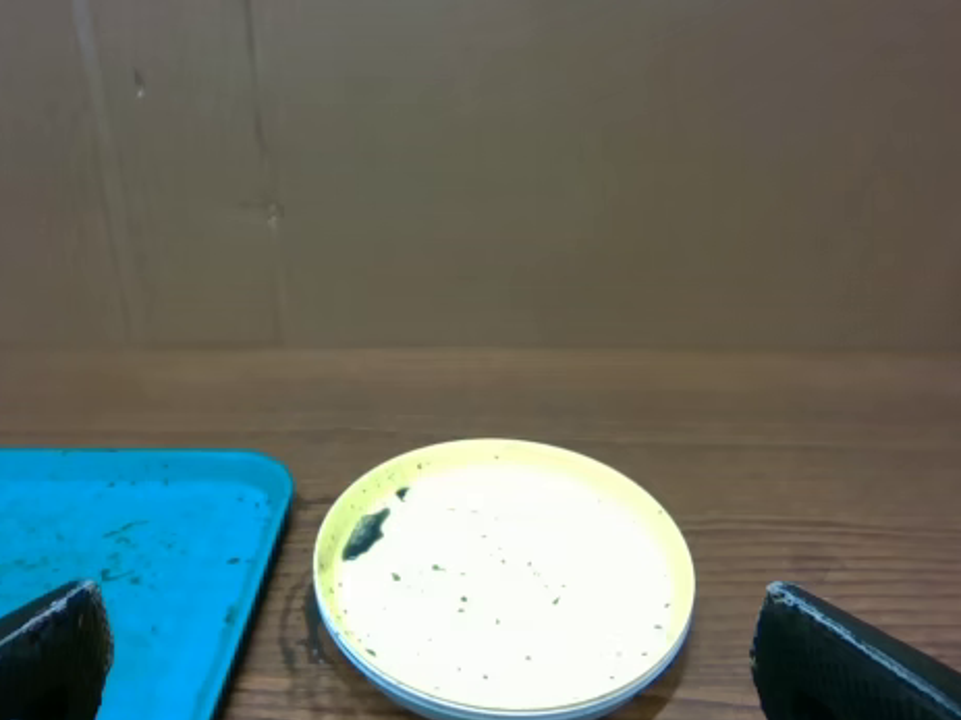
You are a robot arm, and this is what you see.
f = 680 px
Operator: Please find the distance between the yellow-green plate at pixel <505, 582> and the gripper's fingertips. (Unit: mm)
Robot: Distance from the fingertips to the yellow-green plate at pixel <505, 582>: 253 millimetres.
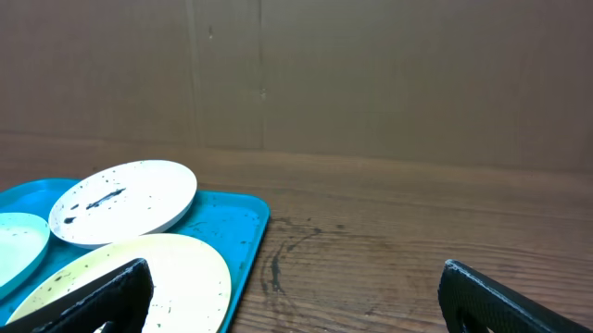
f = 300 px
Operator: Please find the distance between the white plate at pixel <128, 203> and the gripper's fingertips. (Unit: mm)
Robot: Distance from the fingertips to the white plate at pixel <128, 203>: 413 millimetres.
